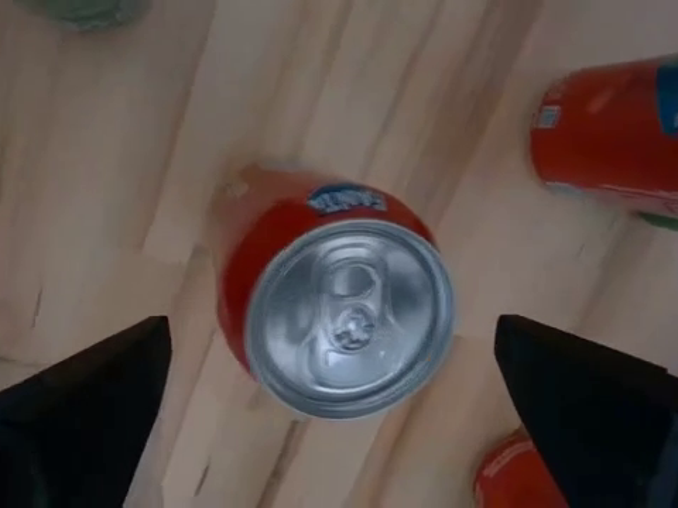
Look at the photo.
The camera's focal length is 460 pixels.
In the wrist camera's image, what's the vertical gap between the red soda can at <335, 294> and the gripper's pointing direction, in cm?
Up: 1.0 centimeters
